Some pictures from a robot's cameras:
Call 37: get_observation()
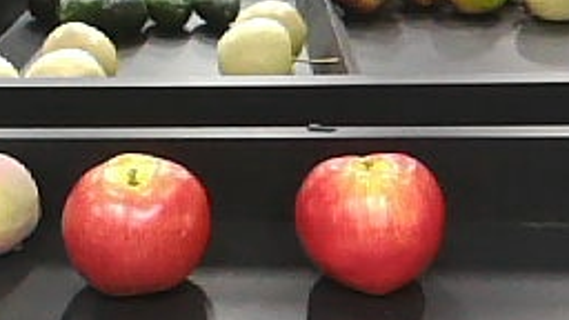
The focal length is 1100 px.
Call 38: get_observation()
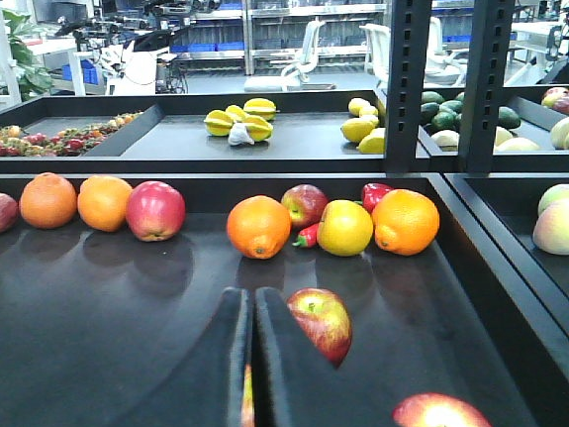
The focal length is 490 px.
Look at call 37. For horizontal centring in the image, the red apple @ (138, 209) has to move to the right.
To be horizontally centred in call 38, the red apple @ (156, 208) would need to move right.
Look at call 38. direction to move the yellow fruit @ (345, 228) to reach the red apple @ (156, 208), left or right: left
